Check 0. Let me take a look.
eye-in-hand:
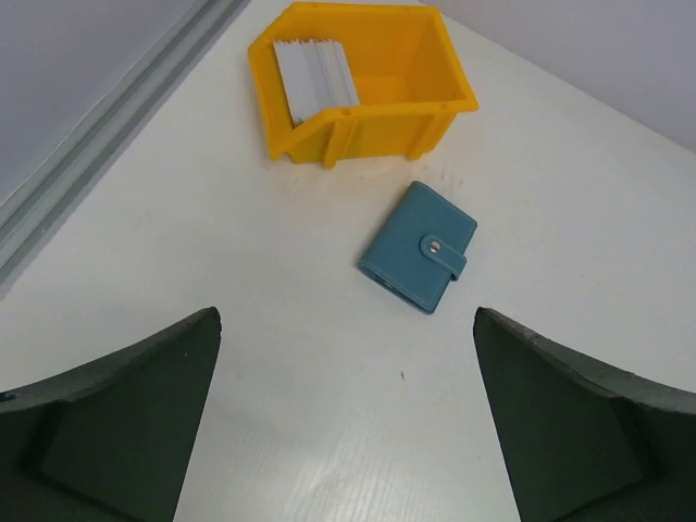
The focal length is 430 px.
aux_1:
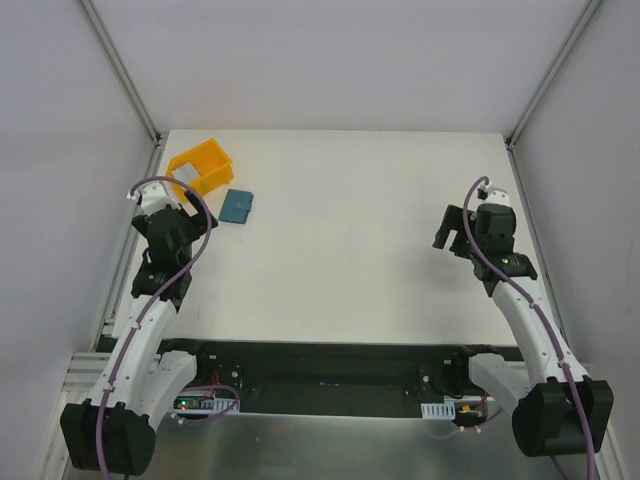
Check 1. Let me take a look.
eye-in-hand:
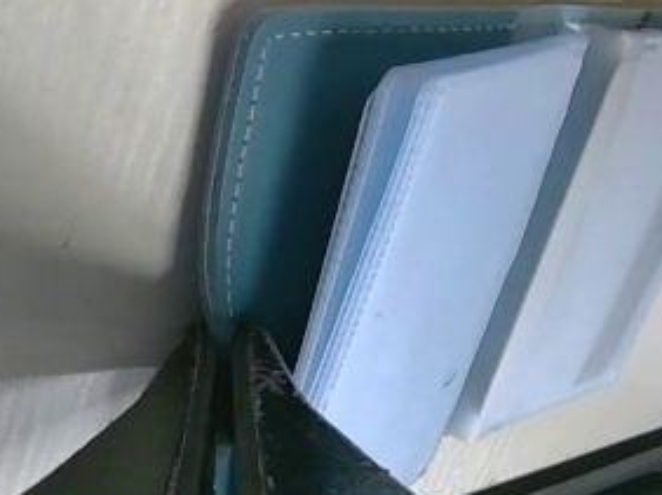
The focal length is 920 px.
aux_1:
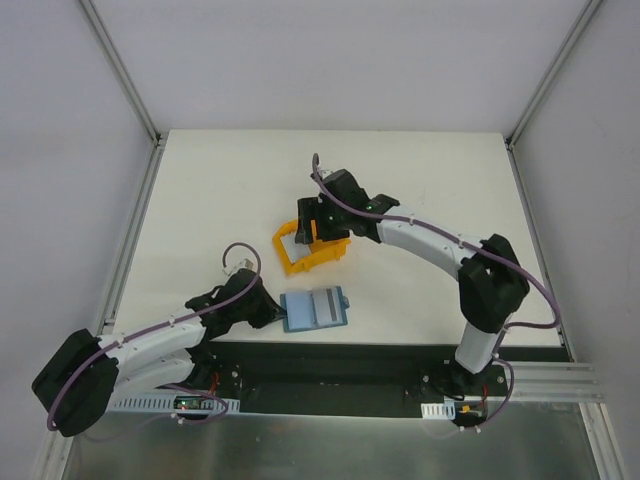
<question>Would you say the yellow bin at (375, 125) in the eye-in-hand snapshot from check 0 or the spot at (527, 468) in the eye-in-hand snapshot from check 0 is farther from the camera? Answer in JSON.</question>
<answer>{"result": "yellow bin at (375, 125) in the eye-in-hand snapshot from check 0"}</answer>
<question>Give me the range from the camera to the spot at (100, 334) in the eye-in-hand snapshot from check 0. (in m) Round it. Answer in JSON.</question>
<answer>{"result_m": 0.31}</answer>
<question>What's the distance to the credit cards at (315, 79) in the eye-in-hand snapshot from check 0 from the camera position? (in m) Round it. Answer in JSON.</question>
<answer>{"result_m": 0.36}</answer>
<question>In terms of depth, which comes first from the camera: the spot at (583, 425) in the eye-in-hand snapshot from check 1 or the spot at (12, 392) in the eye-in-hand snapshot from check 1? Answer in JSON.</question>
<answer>{"result": "spot at (12, 392) in the eye-in-hand snapshot from check 1"}</answer>
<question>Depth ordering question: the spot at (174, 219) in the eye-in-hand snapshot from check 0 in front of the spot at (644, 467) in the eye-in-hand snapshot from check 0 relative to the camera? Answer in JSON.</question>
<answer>{"result": false}</answer>
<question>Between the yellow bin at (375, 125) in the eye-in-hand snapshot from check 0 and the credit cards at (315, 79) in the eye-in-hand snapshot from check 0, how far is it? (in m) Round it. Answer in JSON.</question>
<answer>{"result_m": 0.07}</answer>
